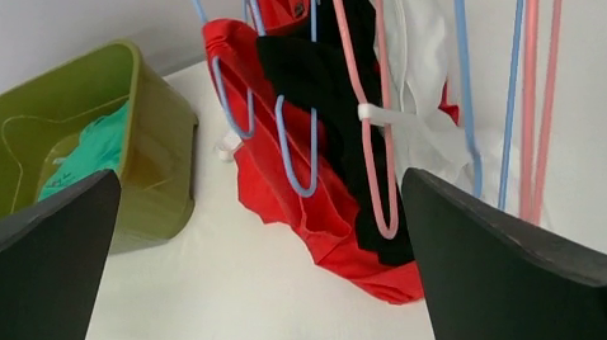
Prompt: Compared with the jaws, is the red garment at (321,218) on the left or the right? Reply in plain English.
Response: right

Prompt: please estimate depth for the red garment at (321,218)
Reply in plain English.
Response: Somewhere near 51.2 cm.

